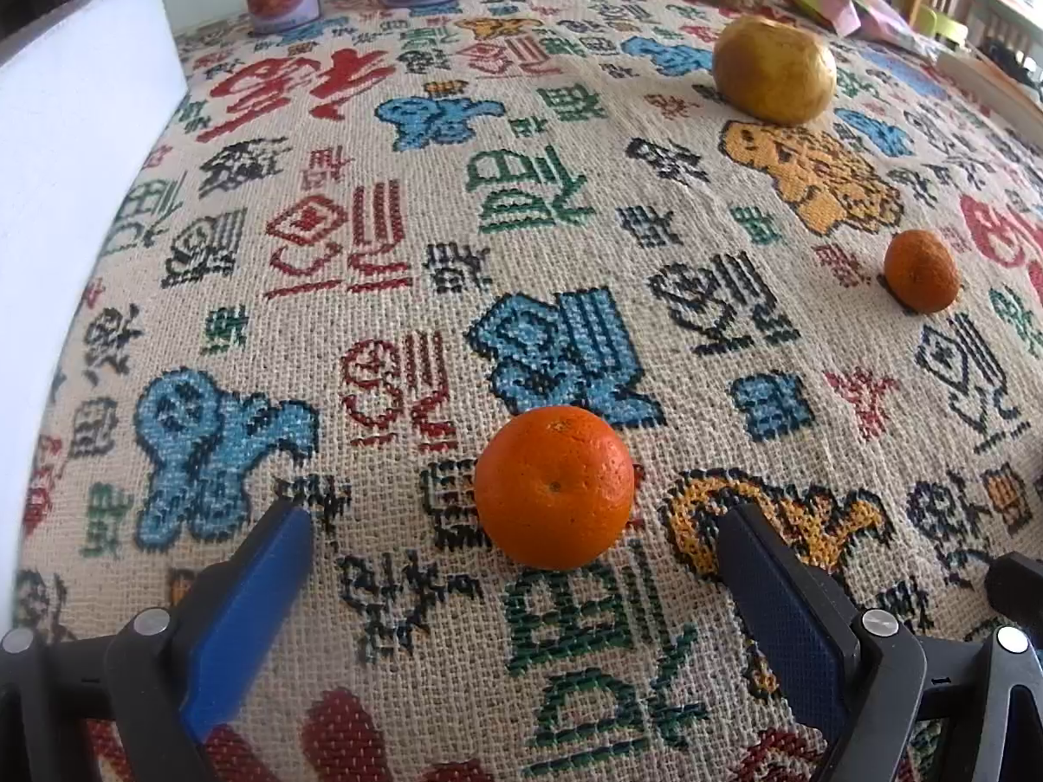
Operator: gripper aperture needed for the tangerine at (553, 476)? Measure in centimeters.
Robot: 3.2 cm or so.
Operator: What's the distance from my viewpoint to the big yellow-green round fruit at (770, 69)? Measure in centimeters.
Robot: Approximately 20.7 cm.
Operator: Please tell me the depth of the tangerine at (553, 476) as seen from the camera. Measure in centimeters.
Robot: The tangerine at (553, 476) sits about 9.7 cm away.
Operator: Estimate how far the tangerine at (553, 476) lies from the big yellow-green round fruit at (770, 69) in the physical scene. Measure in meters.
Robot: They're about 0.229 m apart.
